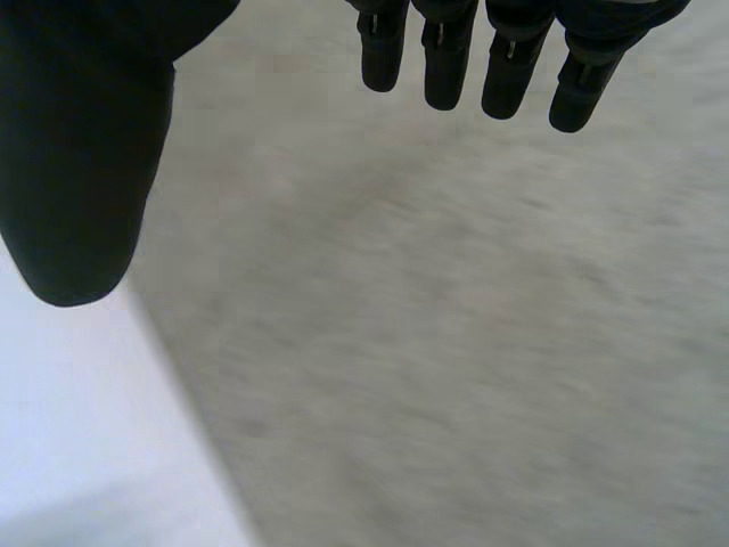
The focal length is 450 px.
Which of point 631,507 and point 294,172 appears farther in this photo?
point 294,172

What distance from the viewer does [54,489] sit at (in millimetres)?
420

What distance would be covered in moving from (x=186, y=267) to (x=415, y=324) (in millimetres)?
349

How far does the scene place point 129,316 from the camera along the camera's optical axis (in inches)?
26.15

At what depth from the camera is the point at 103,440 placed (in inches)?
19.53

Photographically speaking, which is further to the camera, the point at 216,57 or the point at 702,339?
the point at 216,57

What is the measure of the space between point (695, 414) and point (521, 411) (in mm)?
208

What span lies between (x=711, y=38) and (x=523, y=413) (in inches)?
24.14

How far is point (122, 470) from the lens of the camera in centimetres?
49.3

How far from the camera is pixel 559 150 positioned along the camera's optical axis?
645 mm

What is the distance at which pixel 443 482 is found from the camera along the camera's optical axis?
561 mm

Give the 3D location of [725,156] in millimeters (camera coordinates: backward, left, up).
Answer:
(-616, -505, 157)

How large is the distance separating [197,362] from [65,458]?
0.684 feet

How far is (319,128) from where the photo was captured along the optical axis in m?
0.699

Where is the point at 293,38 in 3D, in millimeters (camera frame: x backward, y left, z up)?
(-744, 112, 386)

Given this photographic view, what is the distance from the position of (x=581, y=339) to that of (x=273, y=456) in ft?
1.418

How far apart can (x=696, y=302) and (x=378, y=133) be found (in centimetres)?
49.0

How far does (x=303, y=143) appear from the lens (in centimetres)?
69.6

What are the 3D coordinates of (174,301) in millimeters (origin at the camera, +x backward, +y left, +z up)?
(-661, 274, -47)

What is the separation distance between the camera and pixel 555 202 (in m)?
0.628
